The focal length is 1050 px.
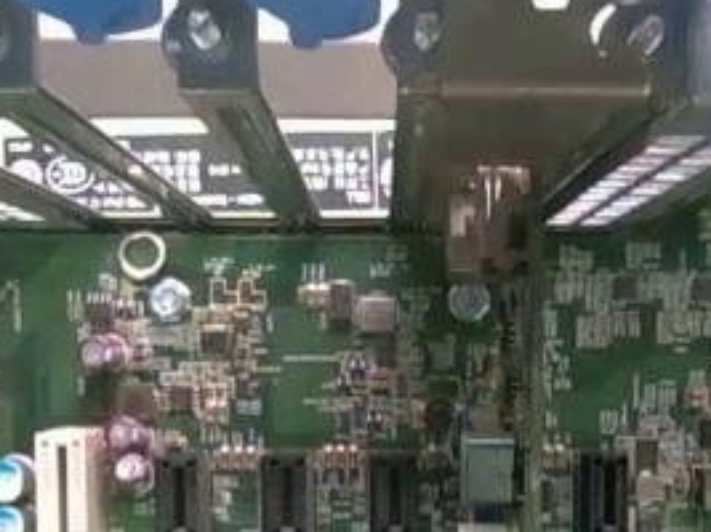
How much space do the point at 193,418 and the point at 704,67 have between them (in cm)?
13.4

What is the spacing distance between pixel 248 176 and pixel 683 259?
95 millimetres

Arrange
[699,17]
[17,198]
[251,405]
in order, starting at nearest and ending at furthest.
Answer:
[699,17]
[17,198]
[251,405]

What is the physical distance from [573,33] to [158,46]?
4.1cm

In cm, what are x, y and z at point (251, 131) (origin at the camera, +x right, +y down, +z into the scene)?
(-1.2, -1.5, 12.3)

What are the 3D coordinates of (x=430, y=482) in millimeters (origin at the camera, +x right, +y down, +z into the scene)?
(15, 43, 203)

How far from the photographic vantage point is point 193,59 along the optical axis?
10.2 centimetres

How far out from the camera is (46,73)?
0.10 metres

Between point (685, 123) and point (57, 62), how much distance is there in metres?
0.06

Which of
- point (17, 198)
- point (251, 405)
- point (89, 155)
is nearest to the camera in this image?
point (89, 155)

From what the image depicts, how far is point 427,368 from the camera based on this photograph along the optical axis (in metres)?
0.21

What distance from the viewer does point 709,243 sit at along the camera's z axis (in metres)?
0.21

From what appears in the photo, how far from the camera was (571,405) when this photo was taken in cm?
20.4

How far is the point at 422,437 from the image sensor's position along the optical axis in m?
0.20

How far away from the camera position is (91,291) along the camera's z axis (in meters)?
0.21

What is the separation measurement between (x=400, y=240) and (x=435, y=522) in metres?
0.06

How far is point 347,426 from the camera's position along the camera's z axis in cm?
20.5

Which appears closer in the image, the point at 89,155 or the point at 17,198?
the point at 89,155

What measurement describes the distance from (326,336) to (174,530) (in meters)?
0.05

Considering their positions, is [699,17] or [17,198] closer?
[699,17]

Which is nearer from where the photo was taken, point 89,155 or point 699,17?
point 699,17

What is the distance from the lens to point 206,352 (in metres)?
0.21

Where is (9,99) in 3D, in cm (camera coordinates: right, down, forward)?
(-3.3, -1.6, 10.6)
